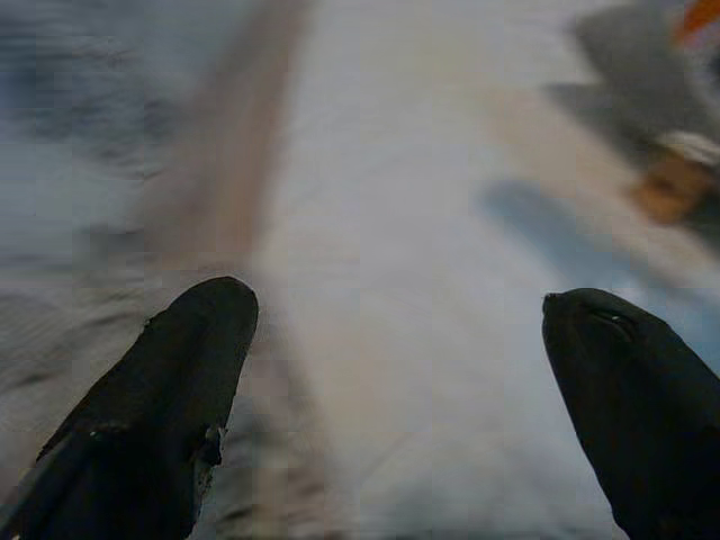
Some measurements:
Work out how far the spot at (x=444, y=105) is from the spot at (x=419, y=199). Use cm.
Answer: Looks like 14.7 centimetres.
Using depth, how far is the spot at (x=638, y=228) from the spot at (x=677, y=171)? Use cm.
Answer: About 4.6 centimetres.
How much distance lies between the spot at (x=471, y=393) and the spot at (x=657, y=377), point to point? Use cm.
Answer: The distance is about 22.5 centimetres.
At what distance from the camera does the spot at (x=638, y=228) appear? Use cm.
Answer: About 33.9 centimetres.
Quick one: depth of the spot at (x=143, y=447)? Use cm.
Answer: It's 5.8 centimetres away.
